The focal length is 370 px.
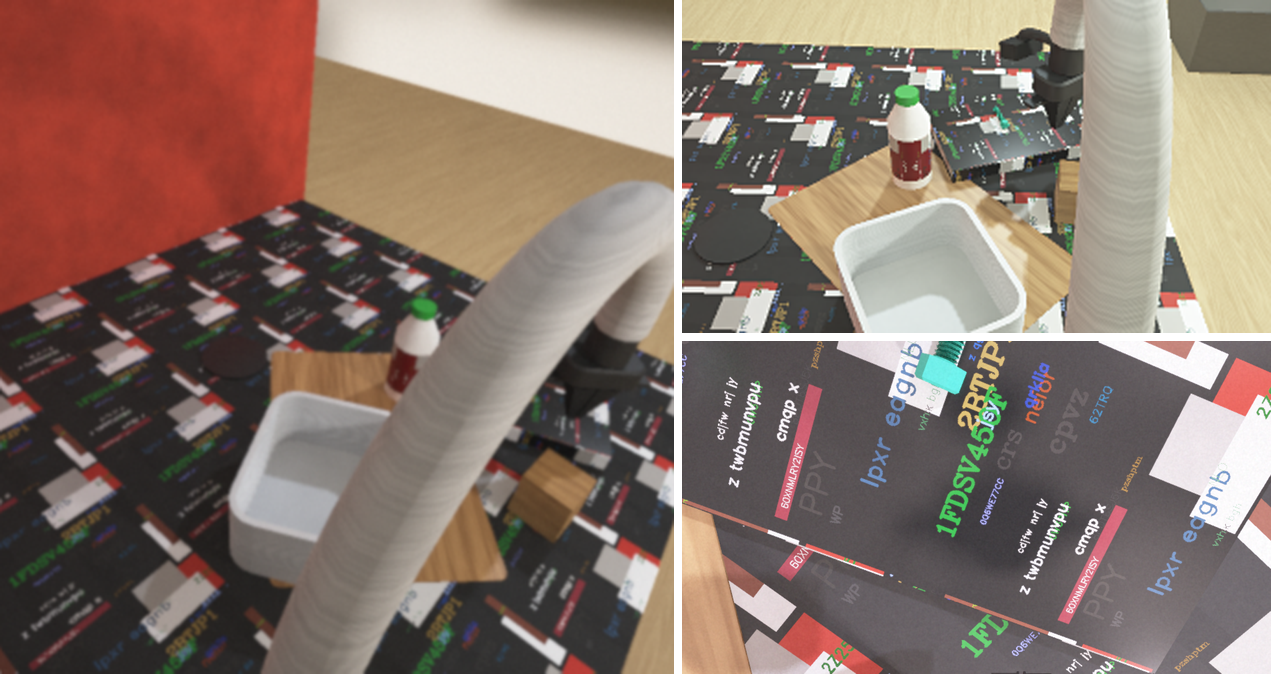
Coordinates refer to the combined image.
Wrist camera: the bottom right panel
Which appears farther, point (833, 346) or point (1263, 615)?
point (1263, 615)

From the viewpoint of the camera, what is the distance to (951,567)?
13.4 cm

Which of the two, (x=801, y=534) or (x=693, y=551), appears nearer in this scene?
(x=801, y=534)

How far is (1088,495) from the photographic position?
4.96 inches

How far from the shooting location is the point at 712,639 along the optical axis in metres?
0.170

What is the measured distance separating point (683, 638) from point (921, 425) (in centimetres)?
15.3

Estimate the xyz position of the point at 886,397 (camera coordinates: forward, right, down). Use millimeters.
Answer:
(120, -29, -35)

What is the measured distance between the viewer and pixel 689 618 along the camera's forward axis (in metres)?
0.167

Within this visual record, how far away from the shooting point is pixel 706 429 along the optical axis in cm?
12.4

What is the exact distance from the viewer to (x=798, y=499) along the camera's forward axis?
0.129m

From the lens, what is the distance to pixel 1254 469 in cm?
12.3

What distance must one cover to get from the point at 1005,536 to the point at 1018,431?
36 mm

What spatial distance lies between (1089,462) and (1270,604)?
0.111 m

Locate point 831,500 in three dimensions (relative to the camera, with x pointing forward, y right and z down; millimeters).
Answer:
(129, -50, -3)

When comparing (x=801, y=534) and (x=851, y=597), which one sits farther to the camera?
(x=851, y=597)

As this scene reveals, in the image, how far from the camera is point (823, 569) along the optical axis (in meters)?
0.160

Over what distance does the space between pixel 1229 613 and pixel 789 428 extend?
0.190m

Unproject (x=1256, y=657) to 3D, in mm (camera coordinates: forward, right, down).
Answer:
(166, 125, 67)

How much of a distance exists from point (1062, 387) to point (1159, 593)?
0.081 m

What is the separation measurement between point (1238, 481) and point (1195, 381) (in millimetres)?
37

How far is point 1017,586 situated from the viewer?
0.135 metres
